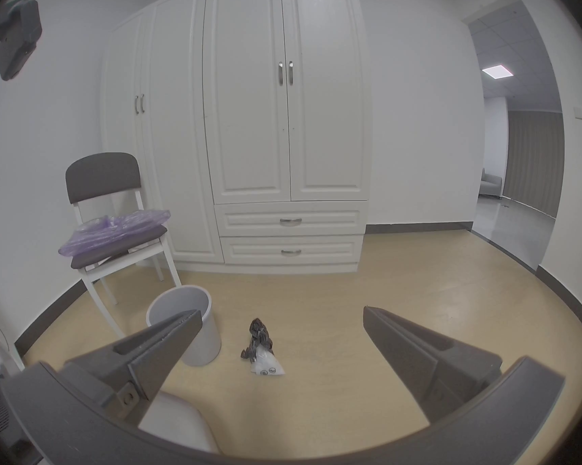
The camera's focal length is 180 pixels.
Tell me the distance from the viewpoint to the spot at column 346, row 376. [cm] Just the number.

48.9

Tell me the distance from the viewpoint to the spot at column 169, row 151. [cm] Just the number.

73.1

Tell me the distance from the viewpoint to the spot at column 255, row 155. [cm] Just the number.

76.3

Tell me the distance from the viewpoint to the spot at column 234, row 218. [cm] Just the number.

88.6

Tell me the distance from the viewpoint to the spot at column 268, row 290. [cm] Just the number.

91.8

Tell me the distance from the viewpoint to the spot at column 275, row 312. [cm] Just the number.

77.4

